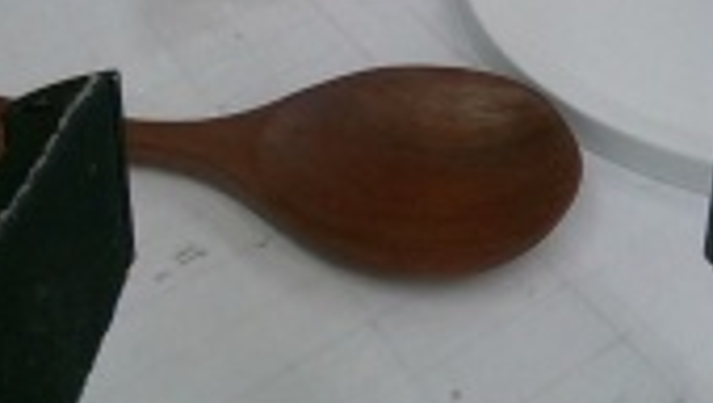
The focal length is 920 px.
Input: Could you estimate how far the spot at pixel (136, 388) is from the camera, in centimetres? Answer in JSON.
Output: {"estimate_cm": 23.2}
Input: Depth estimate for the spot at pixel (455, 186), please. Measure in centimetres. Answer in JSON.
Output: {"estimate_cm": 25.4}
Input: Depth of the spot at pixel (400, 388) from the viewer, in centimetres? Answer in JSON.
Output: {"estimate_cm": 22.7}
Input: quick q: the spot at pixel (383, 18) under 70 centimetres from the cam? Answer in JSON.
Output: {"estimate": true}
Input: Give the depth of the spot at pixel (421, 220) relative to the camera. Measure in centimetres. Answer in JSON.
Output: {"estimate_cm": 24.4}
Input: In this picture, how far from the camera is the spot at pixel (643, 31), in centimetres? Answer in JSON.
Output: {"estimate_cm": 28.8}
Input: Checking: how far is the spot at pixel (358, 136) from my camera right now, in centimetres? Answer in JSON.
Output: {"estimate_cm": 26.6}
